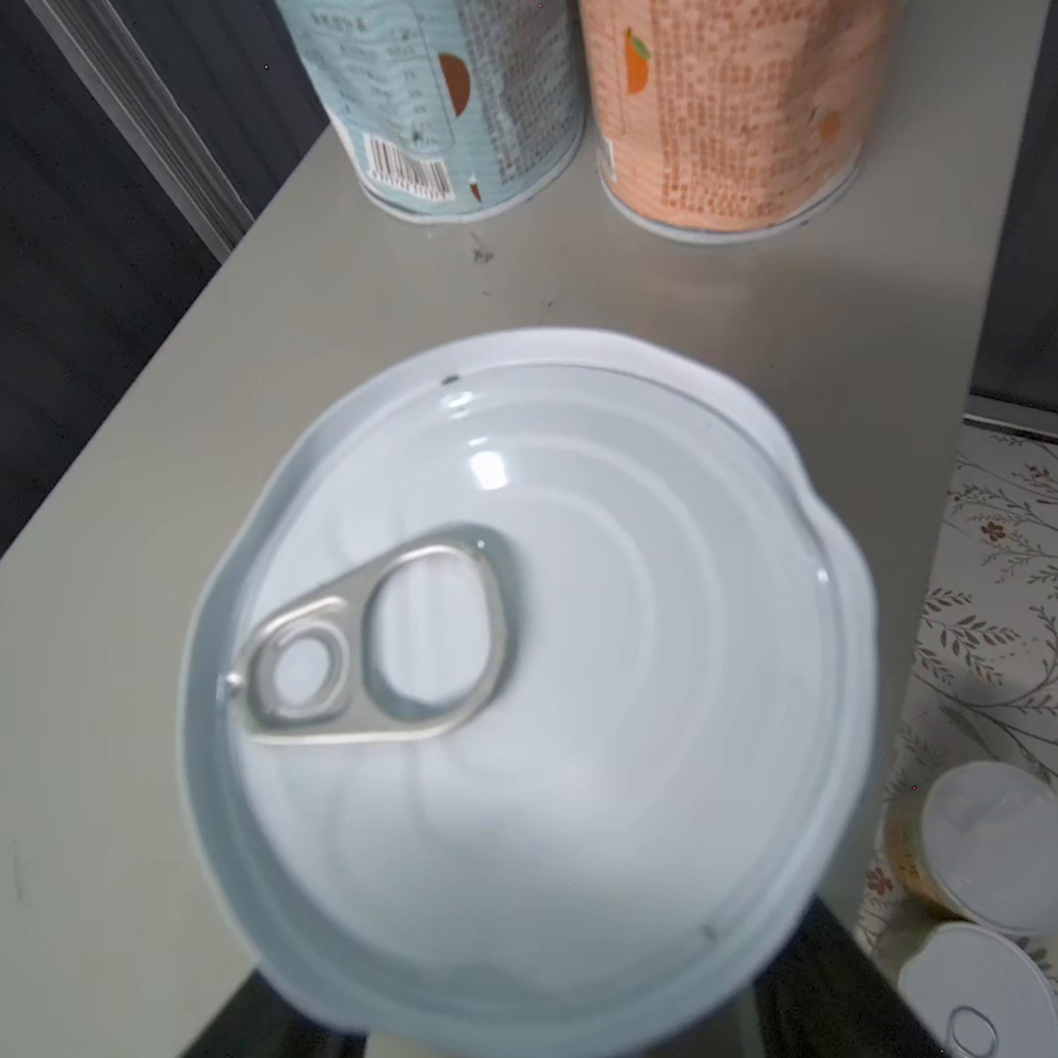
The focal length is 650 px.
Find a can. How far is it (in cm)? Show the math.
Location: (984, 838)
Edge pixels: (964, 917), (1018, 769)
Size in pixels = √((1018 - 964)² + (917 - 769)²) = 158 px
Real size ≈ 7.5 cm
Distance = focal length · real size / size in pixels = 650 · 7.5 / 158 = 30.9 cm
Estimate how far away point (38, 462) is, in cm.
66.8
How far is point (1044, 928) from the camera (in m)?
0.314
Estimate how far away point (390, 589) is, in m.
0.086
